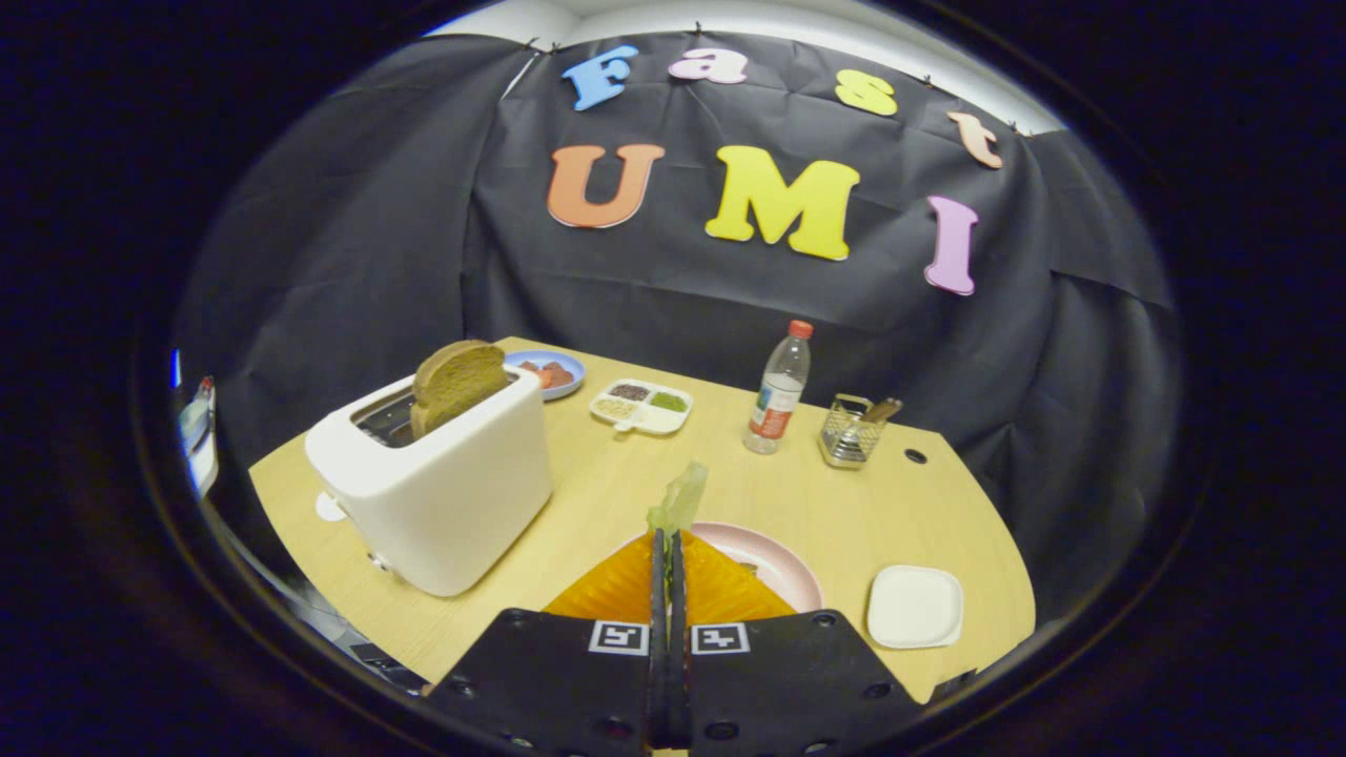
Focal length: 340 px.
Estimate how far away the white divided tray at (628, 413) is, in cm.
57.5
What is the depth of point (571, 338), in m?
0.885
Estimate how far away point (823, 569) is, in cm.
29.7
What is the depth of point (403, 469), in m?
0.136
